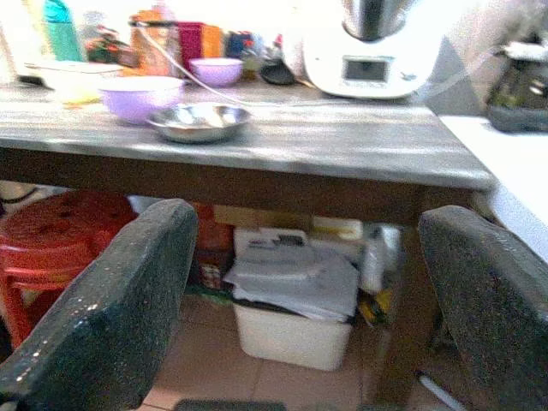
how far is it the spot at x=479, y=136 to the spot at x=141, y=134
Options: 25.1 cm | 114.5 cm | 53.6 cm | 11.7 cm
53.6 cm
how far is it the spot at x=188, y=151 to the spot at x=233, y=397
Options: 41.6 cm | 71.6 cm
71.6 cm
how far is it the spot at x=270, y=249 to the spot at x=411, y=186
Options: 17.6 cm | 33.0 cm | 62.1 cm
62.1 cm
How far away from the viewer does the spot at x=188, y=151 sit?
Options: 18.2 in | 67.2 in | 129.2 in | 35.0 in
18.2 in
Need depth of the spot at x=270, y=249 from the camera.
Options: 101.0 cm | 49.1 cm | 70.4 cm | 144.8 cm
101.0 cm
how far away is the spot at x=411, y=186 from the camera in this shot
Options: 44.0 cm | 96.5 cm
44.0 cm
